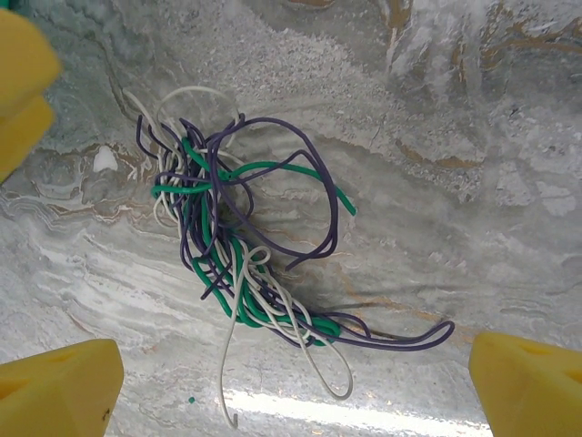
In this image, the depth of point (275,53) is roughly 19.8 cm.
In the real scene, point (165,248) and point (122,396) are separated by 9.9 cm, point to point.
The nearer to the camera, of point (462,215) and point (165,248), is point (462,215).
